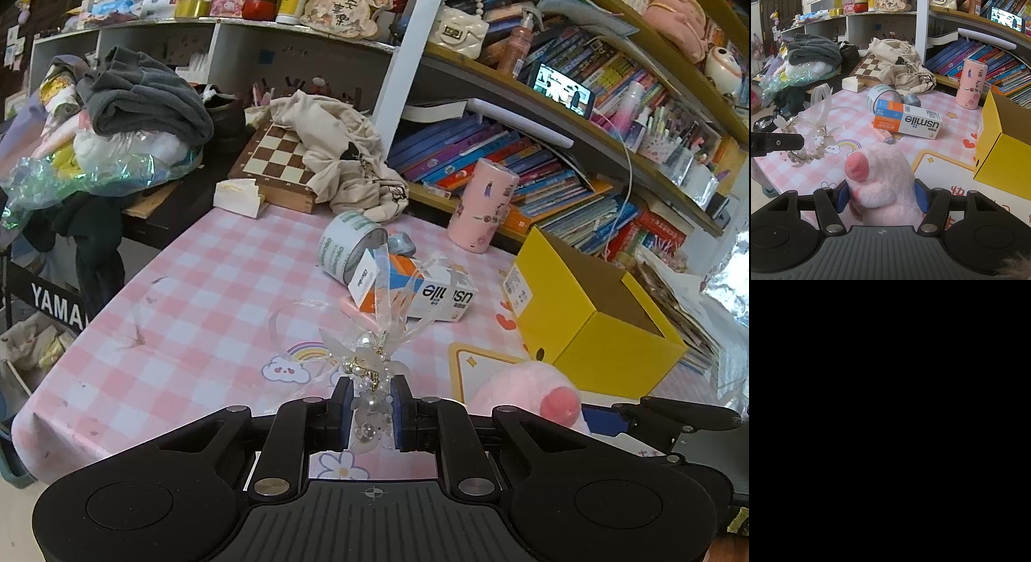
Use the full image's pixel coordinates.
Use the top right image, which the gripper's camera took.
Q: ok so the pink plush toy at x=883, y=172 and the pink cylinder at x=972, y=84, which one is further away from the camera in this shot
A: the pink cylinder
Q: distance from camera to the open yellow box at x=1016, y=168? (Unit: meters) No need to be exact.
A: 0.21 m
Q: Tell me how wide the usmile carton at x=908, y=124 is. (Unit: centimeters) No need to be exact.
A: 6 cm
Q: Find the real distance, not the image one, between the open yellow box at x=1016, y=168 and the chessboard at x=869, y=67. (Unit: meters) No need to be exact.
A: 0.57 m
